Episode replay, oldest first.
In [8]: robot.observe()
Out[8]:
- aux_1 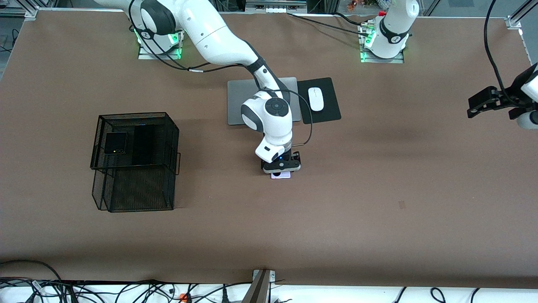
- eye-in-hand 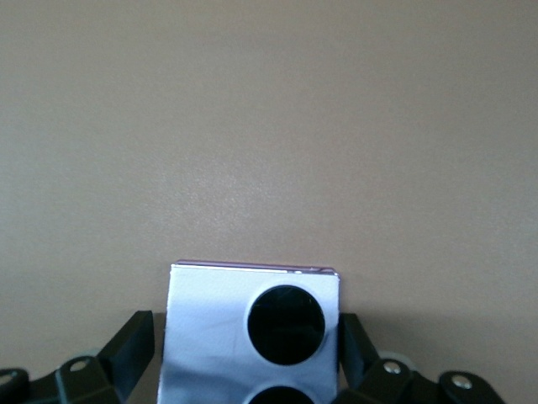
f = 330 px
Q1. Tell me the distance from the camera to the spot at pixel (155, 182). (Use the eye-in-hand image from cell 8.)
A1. ~17 centimeters

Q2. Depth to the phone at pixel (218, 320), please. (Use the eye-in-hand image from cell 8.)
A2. ~14 centimeters

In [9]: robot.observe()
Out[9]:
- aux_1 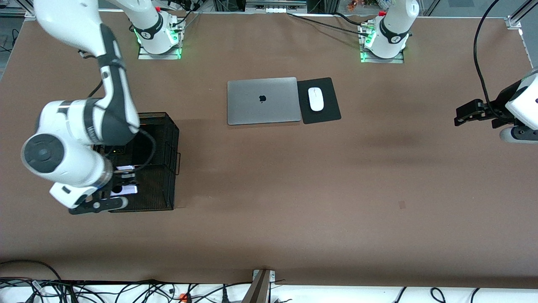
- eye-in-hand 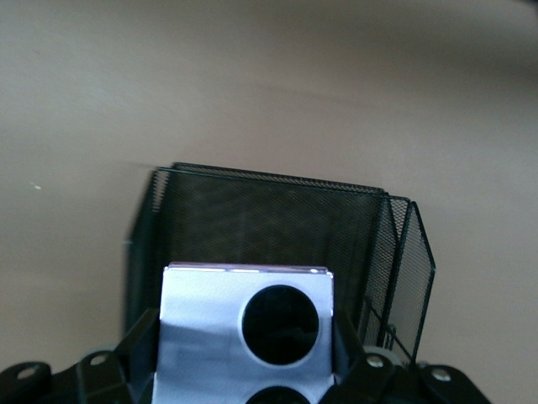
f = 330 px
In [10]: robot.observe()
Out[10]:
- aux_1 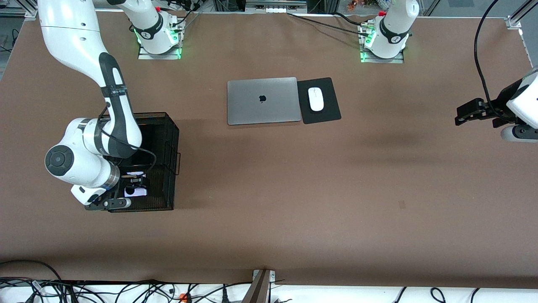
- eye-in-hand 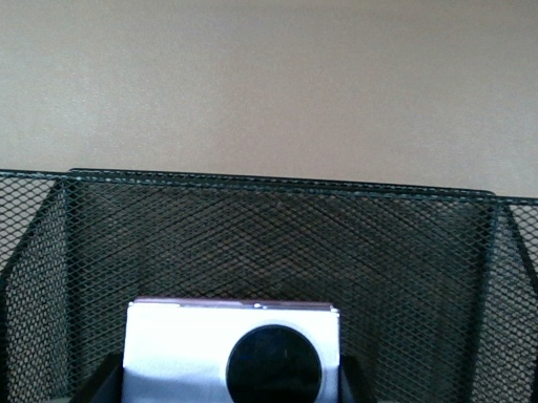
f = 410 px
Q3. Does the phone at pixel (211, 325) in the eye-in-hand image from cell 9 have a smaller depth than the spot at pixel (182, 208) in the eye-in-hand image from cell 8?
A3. yep

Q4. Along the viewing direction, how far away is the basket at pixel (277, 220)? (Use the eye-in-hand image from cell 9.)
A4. ~37 centimeters

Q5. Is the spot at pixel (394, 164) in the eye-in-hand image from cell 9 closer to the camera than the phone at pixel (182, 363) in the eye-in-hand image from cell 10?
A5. nope

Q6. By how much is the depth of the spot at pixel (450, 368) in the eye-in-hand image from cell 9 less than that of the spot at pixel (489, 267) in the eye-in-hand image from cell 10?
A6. 13 centimeters

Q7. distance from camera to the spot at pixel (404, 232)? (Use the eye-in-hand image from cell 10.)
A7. ~23 centimeters

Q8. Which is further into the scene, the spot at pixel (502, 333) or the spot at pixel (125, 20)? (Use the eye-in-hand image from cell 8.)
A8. the spot at pixel (125, 20)

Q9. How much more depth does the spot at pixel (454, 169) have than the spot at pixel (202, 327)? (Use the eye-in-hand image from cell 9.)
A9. ~24 centimeters

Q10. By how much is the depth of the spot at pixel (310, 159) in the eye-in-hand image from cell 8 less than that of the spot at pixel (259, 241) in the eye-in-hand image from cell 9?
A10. 20 centimeters

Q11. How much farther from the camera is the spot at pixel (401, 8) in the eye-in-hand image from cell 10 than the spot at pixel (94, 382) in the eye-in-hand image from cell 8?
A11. 12 centimeters

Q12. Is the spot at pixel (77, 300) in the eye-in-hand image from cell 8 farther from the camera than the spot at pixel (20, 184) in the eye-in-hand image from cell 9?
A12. nope

